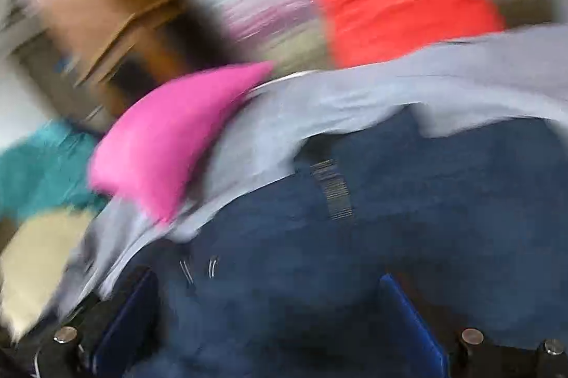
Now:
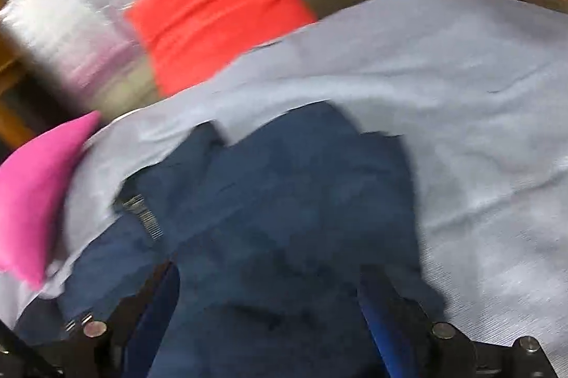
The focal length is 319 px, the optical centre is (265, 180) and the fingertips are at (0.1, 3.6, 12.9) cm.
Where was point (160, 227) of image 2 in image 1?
[349, 198]
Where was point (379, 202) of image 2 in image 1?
out of view
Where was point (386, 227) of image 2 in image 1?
out of view
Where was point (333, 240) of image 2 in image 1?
[554, 257]
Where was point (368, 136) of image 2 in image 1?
out of view
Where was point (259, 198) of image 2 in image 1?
[476, 196]
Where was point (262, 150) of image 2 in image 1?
[487, 150]
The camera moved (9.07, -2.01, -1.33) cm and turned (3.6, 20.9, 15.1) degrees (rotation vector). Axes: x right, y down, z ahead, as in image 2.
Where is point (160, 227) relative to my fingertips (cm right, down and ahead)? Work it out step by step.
In image 1: (349, 198)
Lens distortion: too large to triangulate
Estimated depth ~ 33.7 cm
Right of the camera ~ -11.6 cm
Down from the camera ~ 5.2 cm
Offset = (right, down, depth) - fingertips = (-11.6, 5.2, 33.7) - (0.1, 3.6, 12.9) = (-11.7, 1.6, 20.8) cm
Would closing now pinch that exact spot? no
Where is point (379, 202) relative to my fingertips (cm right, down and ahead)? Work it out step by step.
In image 1: out of view, so can't triangulate
Estimated depth ~ 19.1 cm
Right of the camera ~ 7.2 cm
Down from the camera ~ 1.4 cm
Offset = (right, down, depth) - fingertips = (7.2, 1.4, 19.1) - (0.1, 3.6, 12.9) = (7.1, -2.2, 6.2) cm
Would closing now pinch that exact spot? no
